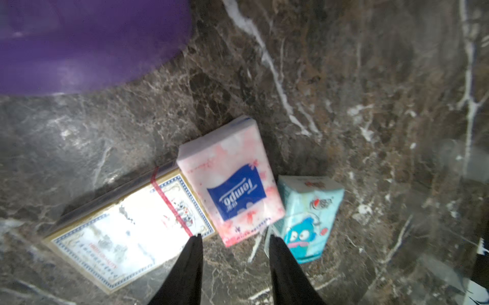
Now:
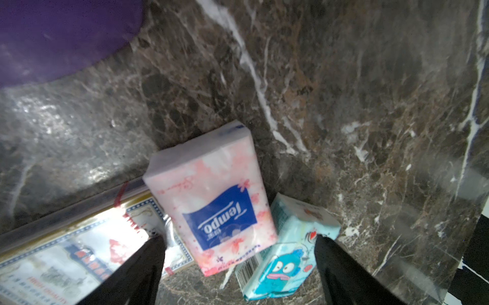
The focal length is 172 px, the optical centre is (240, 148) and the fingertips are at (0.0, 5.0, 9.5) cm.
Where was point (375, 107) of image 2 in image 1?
[376, 91]
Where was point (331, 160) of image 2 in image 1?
[340, 140]
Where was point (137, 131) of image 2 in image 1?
[185, 118]
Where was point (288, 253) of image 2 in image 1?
[299, 222]
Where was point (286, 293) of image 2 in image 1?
[312, 257]
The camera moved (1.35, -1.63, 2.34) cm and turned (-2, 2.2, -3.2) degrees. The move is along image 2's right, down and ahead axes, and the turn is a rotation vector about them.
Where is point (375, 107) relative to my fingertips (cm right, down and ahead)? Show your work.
Match in image 1: (376, 91)
Lens distortion: small, but non-square pixels can throw off triangulation
Estimated depth: about 13.0 cm
Right of the camera: about 10.3 cm
Down from the camera: about -2.9 cm
Offset = (right, down, depth) - fingertips = (10.3, -2.9, 13.0) - (0.0, 5.0, 9.5) = (10.3, -7.9, 3.5) cm
Between the fingers? no
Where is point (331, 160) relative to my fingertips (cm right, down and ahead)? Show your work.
Match in image 1: (340, 140)
Lens distortion: small
With the camera's turn undone = (340, 140) rotated by (2, -2.2, 3.2) degrees = (332, 140)
Disparity in y = 140 - 160 = -20 px
Pixels from centre = 140 - 148 = -8 px
Depth = (focal length * move down - pixels from centre * move ahead) / disparity = (172 * (-1.63) - (-8) * 2.34) / (-20) = (-280.36 - (-18.72)) / (-20) = -261.64 / (-20) = 13.1 cm
Right of the camera = (x - centre x) * depth / focal length = (331 - 240) * 13.1 / 172 = 6.9 cm
Down from the camera = (y - centre y) * depth / focal length = (160 - 148) * 13.1 / 172 = 0.9 cm
Offset = (right, down, depth) - fingertips = (6.9, 0.9, 13.1) - (0.0, 5.0, 9.5) = (6.9, -4.1, 3.6) cm
Between the fingers? no
